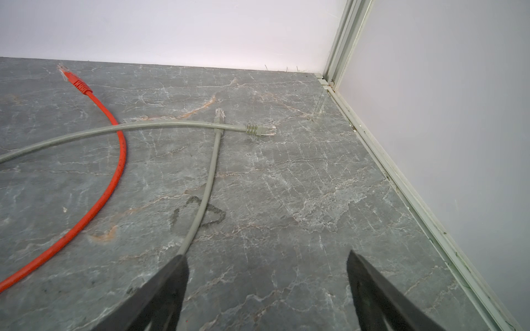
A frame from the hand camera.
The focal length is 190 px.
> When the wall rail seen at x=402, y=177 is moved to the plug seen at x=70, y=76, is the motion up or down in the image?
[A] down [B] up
[B] up
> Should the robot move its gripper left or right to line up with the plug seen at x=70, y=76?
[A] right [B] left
[B] left
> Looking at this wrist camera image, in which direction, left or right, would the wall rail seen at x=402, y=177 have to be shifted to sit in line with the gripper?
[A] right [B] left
[B] left
